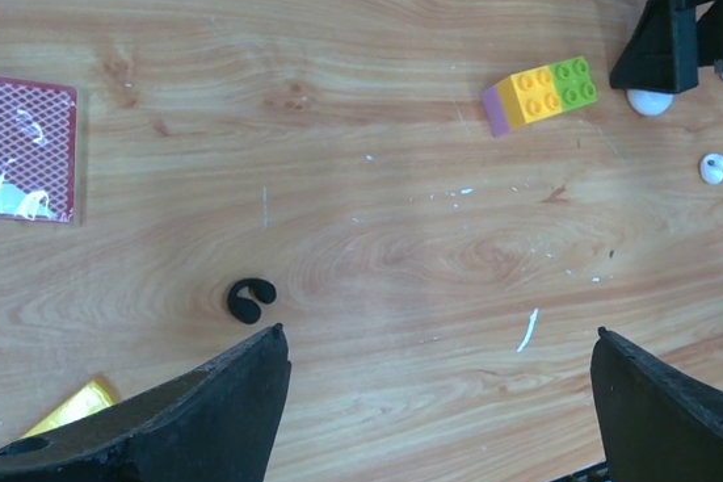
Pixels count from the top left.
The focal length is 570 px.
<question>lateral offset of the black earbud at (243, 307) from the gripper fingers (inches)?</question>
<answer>Left 4.3 in.</answer>
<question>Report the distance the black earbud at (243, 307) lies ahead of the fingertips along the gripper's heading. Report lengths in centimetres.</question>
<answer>9.9 cm.</answer>
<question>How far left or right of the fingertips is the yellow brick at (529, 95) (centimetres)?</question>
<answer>Right 5.4 cm.</answer>
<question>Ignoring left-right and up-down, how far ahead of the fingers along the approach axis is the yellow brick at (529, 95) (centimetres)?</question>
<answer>23.4 cm.</answer>
